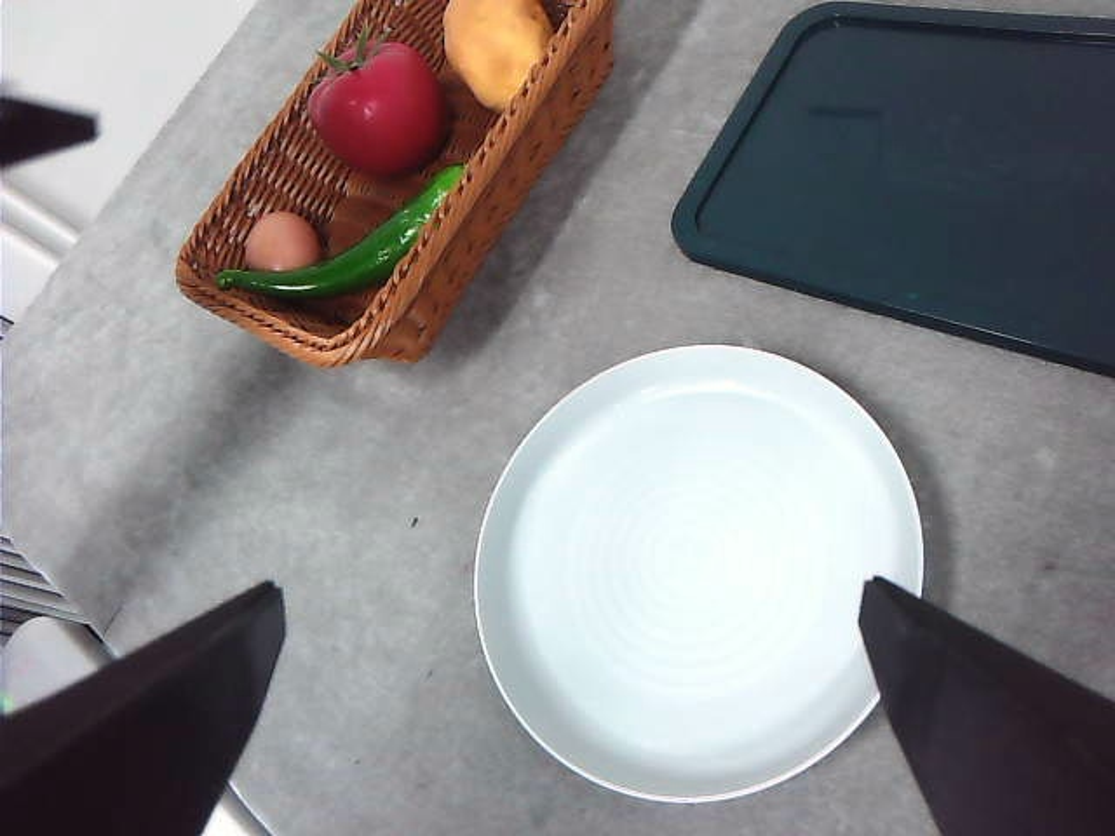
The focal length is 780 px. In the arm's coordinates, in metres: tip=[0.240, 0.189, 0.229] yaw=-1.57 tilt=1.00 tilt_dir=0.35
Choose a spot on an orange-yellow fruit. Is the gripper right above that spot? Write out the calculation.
Orange-yellow fruit: at (497, 42)
Going straight down, the gripper lands at: (827, 760)
Gap right in the image ≈ -0.107 m
Gap up in the image ≈ 0.361 m
Image right, in the arm's axes = (cos(yaw), sin(yaw)) = (cos(-1.57), sin(-1.57)) = (0.001, -1.000)
Image up, in the arm's axes = (-sin(yaw), cos(yaw)) = (1.000, 0.001)
Move = gap right × image right + gap up × image up = -0.107 × (0.001, -1.000) + 0.361 × (1.000, 0.001) = (0.361, 0.107) m
Goal = tip + move = (0.240, 0.189) + (0.361, 0.107) = (0.601, 0.296) m
Length of the move = √(0.361² + 0.107²) = 0.377 m
Lined up (within 0.02 m)? 0.377 ≥ 0.02, so no
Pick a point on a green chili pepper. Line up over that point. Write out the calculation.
Green chili pepper: at (358, 260)
Going straight down, the gripper lands at: (827, 760)
Gap right in the image ≈ -0.214 m
Gap up in the image ≈ 0.270 m
Image right, in the arm's axes = (cos(yaw), sin(yaw)) = (cos(-1.57), sin(-1.57)) = (0.001, -1.000)
Image up, in the arm's axes = (-sin(yaw), cos(yaw)) = (1.000, 0.001)
Move = gap right × image right + gap up × image up = -0.214 × (0.001, -1.000) + 0.270 × (1.000, 0.001) = (0.270, 0.214) m
Goal = tip + move = (0.240, 0.189) + (0.270, 0.214) = (0.510, 0.403) m
Length of the move = √(0.270² + 0.214²) = 0.345 m
Lined up before the move (within 0.02 m)? 0.345 ≥ 0.02, so no
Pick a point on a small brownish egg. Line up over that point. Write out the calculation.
Small brownish egg: at (281, 241)
Going straight down, the gripper lands at: (827, 760)
Gap right in the image ≈ -0.266 m
Gap up in the image ≈ 0.296 m
Image right, in the arm's axes = (cos(yaw), sin(yaw)) = (cos(-1.57), sin(-1.57)) = (0.001, -1.000)
Image up, in the arm's axes = (-sin(yaw), cos(yaw)) = (1.000, 0.001)
Move = gap right × image right + gap up × image up = -0.266 × (0.001, -1.000) + 0.296 × (1.000, 0.001) = (0.296, 0.266) m
Goal = tip + move = (0.240, 0.189) + (0.296, 0.266) = (0.536, 0.455) m
Length of the move = √(0.296² + 0.266²) = 0.398 m
Lined up before the move (within 0.02 m)? 0.398 ≥ 0.02, so no
